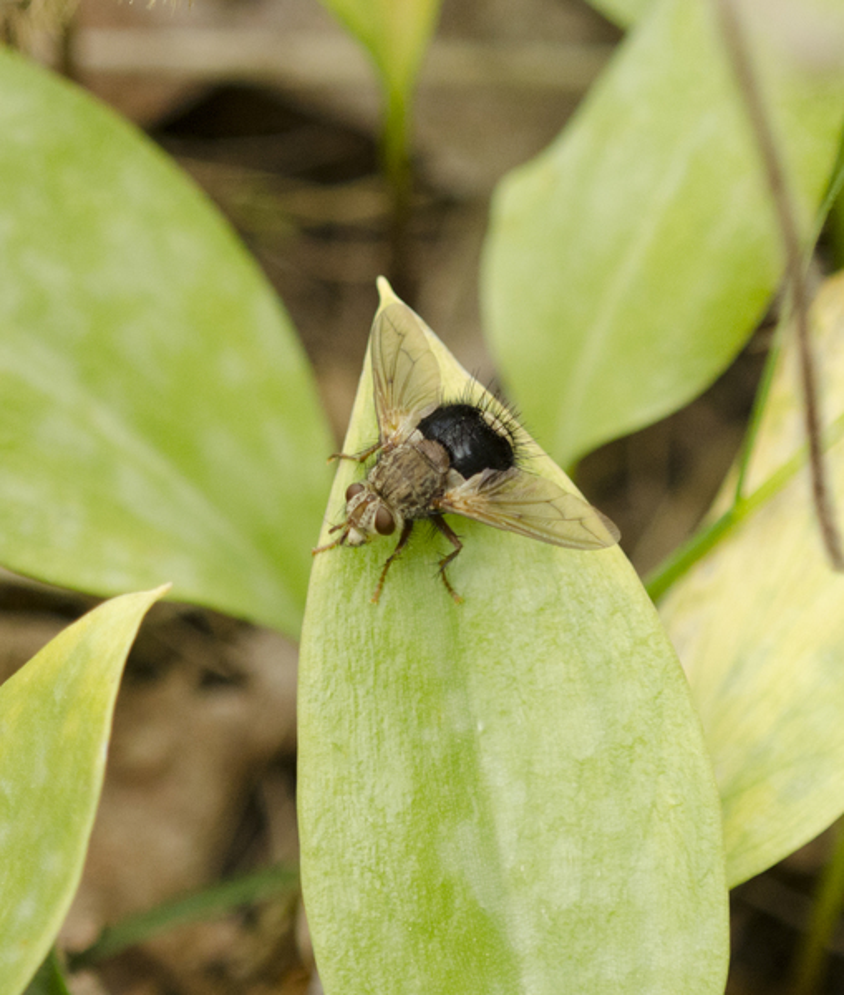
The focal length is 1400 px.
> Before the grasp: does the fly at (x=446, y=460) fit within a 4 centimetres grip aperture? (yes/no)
yes
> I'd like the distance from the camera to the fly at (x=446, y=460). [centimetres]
8.4
